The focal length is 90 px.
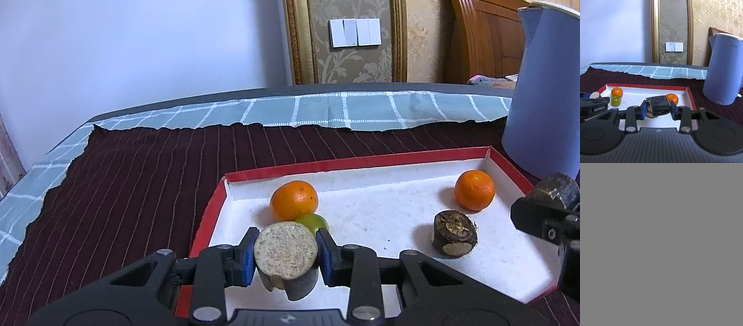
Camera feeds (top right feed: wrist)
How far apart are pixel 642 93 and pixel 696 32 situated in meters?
0.88

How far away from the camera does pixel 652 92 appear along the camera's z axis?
330 millimetres

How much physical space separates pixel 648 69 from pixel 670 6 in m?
0.67

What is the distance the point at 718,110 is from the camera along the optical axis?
25.0 cm

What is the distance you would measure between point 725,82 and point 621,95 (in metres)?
0.34

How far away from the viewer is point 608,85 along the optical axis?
32.9 cm

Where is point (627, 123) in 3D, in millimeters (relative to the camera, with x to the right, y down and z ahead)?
(-26, 33, 63)

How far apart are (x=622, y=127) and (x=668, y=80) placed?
11.41 inches

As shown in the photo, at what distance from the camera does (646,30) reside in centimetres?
83.2

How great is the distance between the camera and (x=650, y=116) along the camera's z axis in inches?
9.02

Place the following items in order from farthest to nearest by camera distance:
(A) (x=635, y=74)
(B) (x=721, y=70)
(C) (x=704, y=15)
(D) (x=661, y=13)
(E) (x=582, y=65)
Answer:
(E) (x=582, y=65) > (C) (x=704, y=15) > (D) (x=661, y=13) > (A) (x=635, y=74) > (B) (x=721, y=70)

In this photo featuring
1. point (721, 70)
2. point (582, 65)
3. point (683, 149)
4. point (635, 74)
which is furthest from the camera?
point (582, 65)

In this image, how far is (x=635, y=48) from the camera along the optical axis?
2.982 feet

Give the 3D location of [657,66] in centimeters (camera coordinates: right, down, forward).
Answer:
(-2.6, -9.2, 58.6)

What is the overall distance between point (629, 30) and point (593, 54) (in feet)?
1.74

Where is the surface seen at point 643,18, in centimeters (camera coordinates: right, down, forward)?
(-17.5, -62.8, 77.0)

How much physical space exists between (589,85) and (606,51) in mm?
666

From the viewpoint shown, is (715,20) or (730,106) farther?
(715,20)

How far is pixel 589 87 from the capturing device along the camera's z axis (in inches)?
14.24

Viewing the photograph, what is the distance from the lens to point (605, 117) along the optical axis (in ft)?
0.24

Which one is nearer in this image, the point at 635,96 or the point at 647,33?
the point at 635,96

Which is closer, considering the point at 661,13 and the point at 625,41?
the point at 661,13

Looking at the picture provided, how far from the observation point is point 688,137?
0.05 metres
